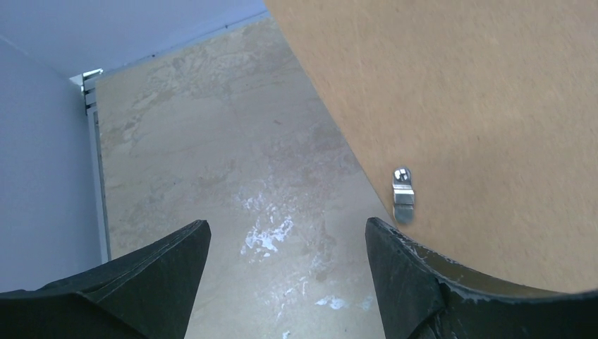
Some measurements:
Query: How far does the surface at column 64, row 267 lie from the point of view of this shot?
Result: roughly 400 millimetres
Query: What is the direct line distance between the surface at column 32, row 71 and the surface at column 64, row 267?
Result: roughly 304 millimetres
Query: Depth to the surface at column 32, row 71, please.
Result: roughly 462 millimetres
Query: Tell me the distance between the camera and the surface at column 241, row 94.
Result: roughly 461 millimetres
